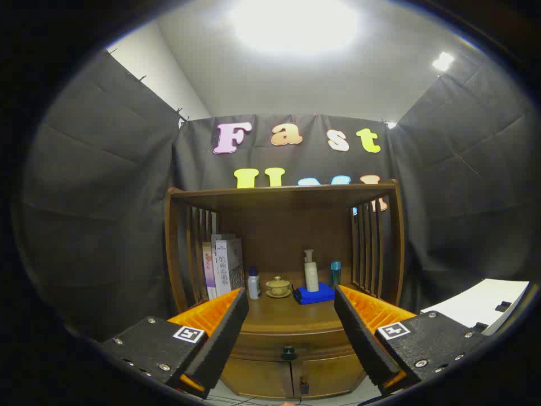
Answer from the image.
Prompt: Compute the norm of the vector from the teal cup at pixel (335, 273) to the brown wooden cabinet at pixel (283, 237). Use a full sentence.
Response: The actual distance between the teal cup at pixel (335, 273) and the brown wooden cabinet at pixel (283, 237) is close to 25.2 centimetres.

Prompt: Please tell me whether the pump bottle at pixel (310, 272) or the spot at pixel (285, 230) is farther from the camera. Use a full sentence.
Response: Comparing the spot at pixel (285, 230) and the pump bottle at pixel (310, 272), the more distant object is the spot at pixel (285, 230).

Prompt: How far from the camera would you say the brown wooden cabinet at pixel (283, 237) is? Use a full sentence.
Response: The camera's distance to the brown wooden cabinet at pixel (283, 237) comes out to 69.6 centimetres.

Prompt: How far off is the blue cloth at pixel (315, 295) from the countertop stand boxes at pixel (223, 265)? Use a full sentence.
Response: The direct distance between the countertop stand boxes at pixel (223, 265) and the blue cloth at pixel (315, 295) works out to 30.9 centimetres.

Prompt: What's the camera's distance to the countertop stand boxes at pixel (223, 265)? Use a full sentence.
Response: In camera coordinates, the countertop stand boxes at pixel (223, 265) have a depth of 48.4 centimetres.

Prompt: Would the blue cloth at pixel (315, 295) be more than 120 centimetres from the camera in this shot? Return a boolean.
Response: false

